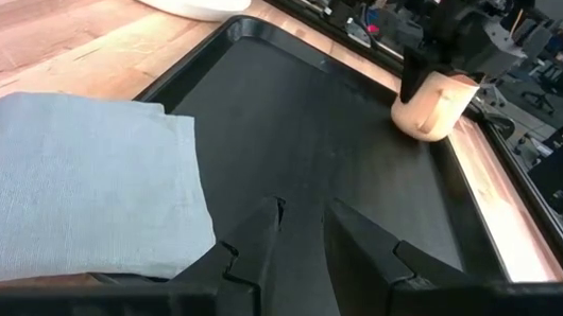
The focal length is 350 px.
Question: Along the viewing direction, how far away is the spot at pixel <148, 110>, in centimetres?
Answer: Depth: 24.9 centimetres.

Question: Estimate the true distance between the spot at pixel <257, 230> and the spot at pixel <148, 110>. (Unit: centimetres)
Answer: Estimated: 19.7 centimetres.

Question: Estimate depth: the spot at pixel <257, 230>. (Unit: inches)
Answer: Somewhere near 3.2 inches.

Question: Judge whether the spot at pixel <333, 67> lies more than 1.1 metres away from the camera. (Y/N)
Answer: N.

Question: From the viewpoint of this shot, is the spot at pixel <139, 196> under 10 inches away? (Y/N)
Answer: Y.

